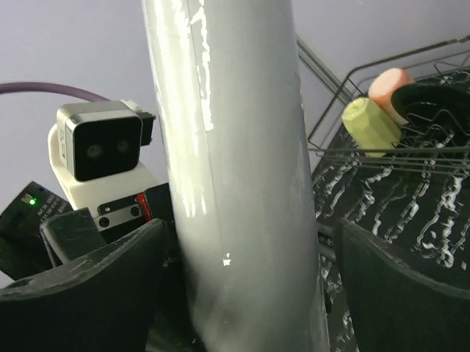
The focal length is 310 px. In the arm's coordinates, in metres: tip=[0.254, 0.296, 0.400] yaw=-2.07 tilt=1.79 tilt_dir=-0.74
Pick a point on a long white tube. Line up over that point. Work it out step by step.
Long white tube: pixel (223, 53)
Going straight down, the gripper lands: below the picture
Offset right in the picture ≈ 0.053 m
Offset up in the picture ≈ 0.004 m
Picture right, in the arm's axes = (cos(yaw), sin(yaw)) = (cos(-2.07), sin(-2.07)) = (-0.479, -0.878)
Picture up, in the arm's axes = (-sin(yaw), cos(yaw)) = (0.878, -0.479)
Move = offset right × picture right + offset up × picture up = 0.053 × (-0.479, -0.878) + 0.004 × (0.878, -0.479) = (-0.022, -0.048) m
New position = tip + move = (0.254, 0.296) + (-0.022, -0.048) = (0.232, 0.248) m
Length of the move = √((-0.022)² + (-0.048)²) = 0.053 m
Lined up before the move (within 0.02 m)? 0.053 ≥ 0.02, so no
